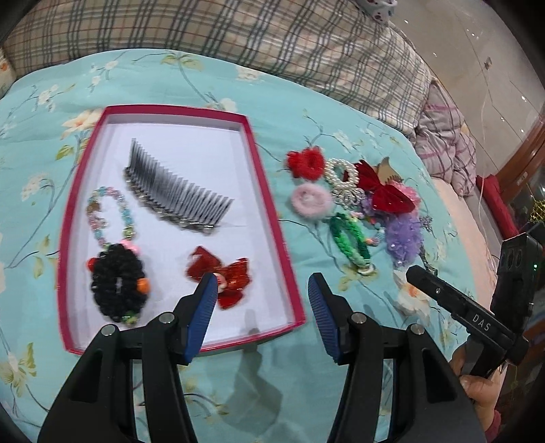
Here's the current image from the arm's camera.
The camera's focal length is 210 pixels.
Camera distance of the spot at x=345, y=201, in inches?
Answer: I'd say 11.2in.
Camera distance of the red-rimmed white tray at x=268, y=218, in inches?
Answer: I'd say 9.0in.
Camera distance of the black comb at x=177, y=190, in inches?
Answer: I'd say 7.2in.
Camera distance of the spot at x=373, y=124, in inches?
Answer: I'd say 18.6in.
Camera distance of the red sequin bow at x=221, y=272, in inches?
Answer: I'd say 6.9in.
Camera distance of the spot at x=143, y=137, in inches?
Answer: I'd say 8.9in.
